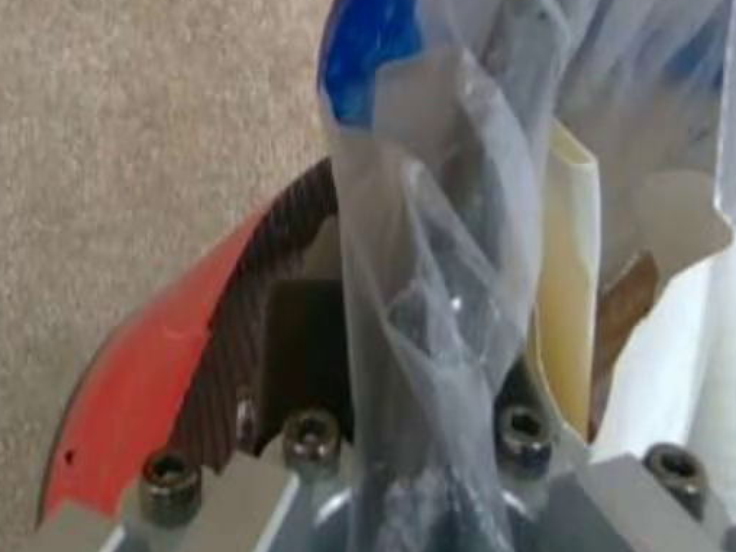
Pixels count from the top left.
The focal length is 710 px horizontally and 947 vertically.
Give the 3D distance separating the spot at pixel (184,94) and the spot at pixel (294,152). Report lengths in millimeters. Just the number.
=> 82
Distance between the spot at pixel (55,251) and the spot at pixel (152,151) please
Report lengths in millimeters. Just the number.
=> 79
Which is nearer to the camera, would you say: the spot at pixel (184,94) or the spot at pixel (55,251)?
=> spot at pixel (55,251)
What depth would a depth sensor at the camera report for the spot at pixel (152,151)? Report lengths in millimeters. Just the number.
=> 443
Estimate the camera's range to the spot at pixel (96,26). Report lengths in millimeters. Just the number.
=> 443
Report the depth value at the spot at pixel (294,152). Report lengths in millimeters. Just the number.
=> 495
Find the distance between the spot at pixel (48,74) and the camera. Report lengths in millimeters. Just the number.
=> 420
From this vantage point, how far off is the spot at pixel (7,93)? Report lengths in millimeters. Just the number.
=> 405
